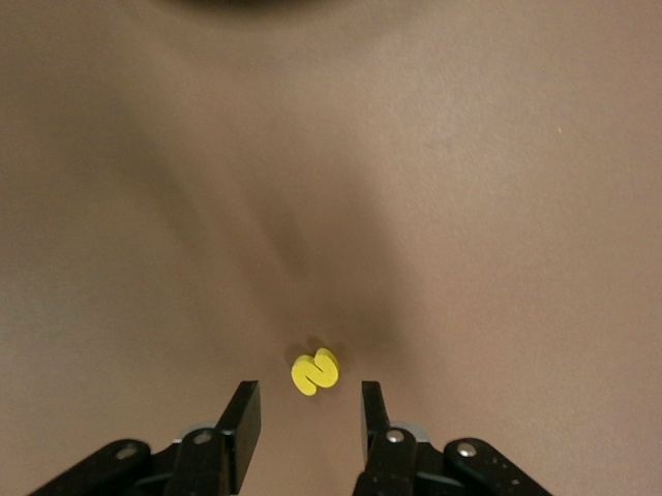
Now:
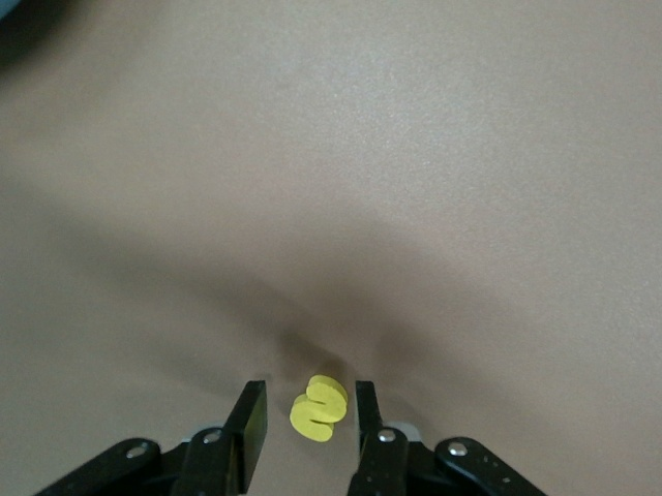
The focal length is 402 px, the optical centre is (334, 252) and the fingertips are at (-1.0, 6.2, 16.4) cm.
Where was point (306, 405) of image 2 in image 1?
[307, 367]
